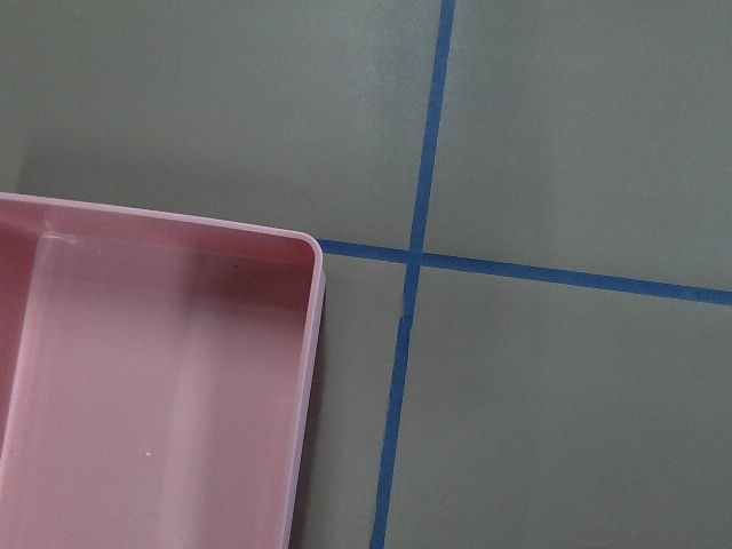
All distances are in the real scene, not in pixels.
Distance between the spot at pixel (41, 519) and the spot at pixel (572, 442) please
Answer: 39.8 centimetres
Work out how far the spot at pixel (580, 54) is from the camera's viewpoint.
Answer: 40.9 centimetres
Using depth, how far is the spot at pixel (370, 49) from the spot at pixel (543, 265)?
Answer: 21.5 centimetres
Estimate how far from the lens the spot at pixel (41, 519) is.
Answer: 39.2 centimetres
